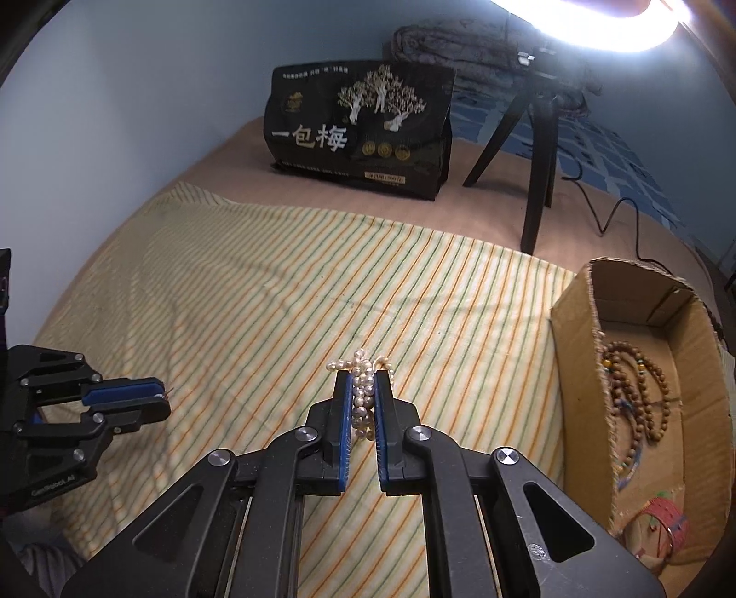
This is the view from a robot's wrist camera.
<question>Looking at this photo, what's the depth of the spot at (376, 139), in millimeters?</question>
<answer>approximately 261mm</answer>
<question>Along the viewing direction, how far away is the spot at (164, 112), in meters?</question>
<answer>approximately 0.315m</answer>
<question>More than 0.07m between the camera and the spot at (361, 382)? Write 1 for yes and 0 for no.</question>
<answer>1</answer>
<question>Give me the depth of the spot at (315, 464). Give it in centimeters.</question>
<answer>approximately 7.0cm</answer>
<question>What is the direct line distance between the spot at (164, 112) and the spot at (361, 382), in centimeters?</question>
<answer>approximately 54.2cm</answer>
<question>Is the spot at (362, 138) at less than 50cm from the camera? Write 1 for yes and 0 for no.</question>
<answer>1</answer>
